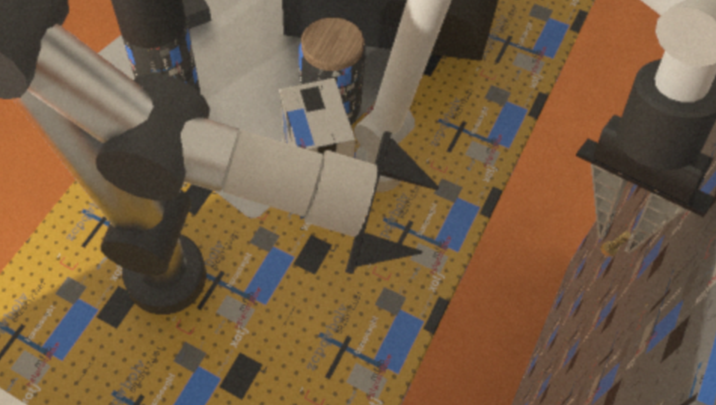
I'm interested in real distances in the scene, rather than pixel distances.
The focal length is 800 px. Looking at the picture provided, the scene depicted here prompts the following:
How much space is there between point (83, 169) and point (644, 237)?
0.544 meters

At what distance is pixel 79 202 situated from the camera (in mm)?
1049

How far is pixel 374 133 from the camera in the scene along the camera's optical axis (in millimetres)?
971

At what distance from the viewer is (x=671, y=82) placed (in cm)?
64.8

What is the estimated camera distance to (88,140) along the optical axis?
704 millimetres

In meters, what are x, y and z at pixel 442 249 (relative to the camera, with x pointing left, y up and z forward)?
(-0.106, -0.059, 1.043)

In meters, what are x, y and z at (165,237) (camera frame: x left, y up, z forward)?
(0.208, -0.038, 0.848)

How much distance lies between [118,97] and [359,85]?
0.475 m

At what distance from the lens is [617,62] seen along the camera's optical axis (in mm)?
2279

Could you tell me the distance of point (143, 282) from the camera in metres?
0.961

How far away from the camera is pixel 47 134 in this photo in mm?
685

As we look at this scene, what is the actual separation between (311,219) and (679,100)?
311mm

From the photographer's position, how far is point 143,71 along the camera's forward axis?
3.387 feet

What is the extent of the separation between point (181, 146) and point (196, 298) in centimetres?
36.2
